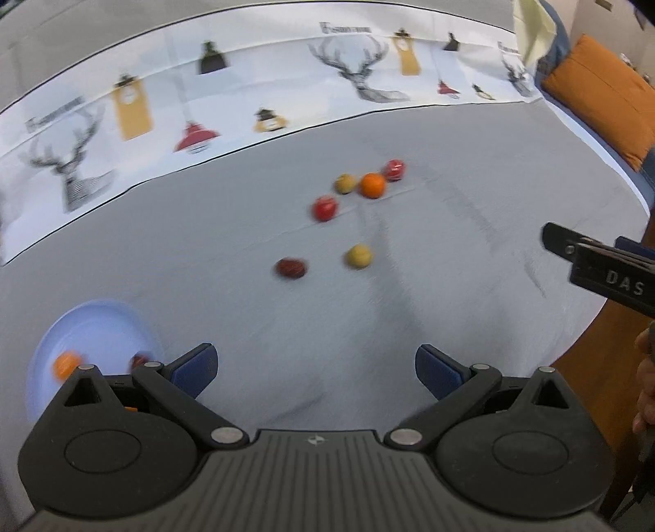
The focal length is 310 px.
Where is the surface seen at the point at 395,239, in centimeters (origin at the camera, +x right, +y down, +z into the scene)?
(9.4, -4.1, 36.3)

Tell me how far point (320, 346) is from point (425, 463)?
0.241 meters

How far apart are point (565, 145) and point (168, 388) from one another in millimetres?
928

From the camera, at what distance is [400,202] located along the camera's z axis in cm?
39.9

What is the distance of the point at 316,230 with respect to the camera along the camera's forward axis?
1.217 feet

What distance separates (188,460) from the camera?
0.049m

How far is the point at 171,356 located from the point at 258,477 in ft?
0.896

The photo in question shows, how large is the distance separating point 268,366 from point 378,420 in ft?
0.375

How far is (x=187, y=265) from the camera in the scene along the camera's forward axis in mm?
340

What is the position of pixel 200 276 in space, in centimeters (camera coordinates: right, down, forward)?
(-13.6, 0.5, 33.2)

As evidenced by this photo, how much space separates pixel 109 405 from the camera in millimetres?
62

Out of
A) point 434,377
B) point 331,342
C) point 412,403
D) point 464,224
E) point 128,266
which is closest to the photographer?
point 434,377

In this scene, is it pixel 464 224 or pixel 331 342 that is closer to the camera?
pixel 331 342

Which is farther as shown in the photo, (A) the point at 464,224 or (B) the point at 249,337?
(A) the point at 464,224

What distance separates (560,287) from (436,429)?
40.6 cm

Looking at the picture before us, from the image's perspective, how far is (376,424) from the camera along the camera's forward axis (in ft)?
0.801

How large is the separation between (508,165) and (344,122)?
32.4cm

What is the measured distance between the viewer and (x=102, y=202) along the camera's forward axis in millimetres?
404

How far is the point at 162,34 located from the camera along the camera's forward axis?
0.367 meters

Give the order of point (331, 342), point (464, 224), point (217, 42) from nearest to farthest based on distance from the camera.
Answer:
point (331, 342) < point (464, 224) < point (217, 42)

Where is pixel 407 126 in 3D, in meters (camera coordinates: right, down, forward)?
(0.169, -0.279, 0.517)

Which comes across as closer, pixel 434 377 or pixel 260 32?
pixel 434 377

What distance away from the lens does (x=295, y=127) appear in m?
0.502
